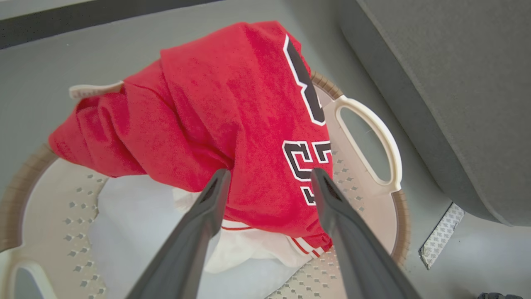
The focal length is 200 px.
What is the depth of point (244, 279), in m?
0.225
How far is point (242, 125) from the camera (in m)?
0.152
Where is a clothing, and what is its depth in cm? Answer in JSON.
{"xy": [216, 109], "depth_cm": 14.7}
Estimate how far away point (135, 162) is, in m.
0.151
